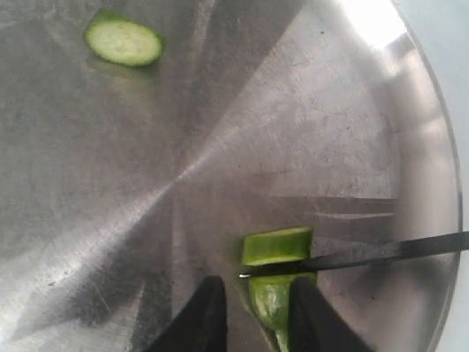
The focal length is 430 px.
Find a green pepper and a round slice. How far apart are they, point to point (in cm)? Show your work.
Green pepper: at (276, 282), depth ≈ 15.6 cm
Round slice: at (122, 40), depth ≈ 15.8 cm
Gap across the image ≈ 10.3 cm
Depth gap = 15.8 - 15.6 = 0.2 cm
Distance = sqrt(gap across the image^2 + depth gap^2) = sqrt(10.3^2 + 0.2^2) = 10.3 cm
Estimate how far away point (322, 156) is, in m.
0.193
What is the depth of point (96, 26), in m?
0.154
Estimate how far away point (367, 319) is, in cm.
18.7
